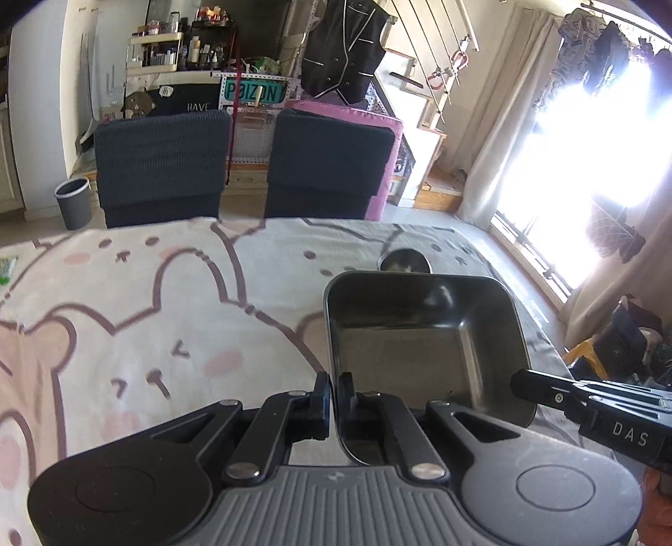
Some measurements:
**Question:** Which object has the greater depth, point <271, 54> or the counter at <168, 303>?
(A) the counter at <168, 303>
(B) point <271, 54>
**Answer:** (B)

**Question:** If I'm looking through this camera, how far away is point <493, 202>?
(A) 2.5 m
(B) 6.6 m
(C) 1.5 m
(D) 4.1 m
**Answer:** (A)

**Question:** Which lies at the greater depth: point <78, 287> or point <476, 355>?
(A) point <476, 355>
(B) point <78, 287>
**Answer:** (B)

**Question:** Work out whether point <499, 219> or point <218, 106> is the more distant one.
(A) point <499, 219>
(B) point <218, 106>
**Answer:** (A)

**Question:** How far off is point <275, 192> from whoever took this picture?
(A) 0.3 m
(B) 0.5 m
(C) 1.0 m
**Answer:** (C)

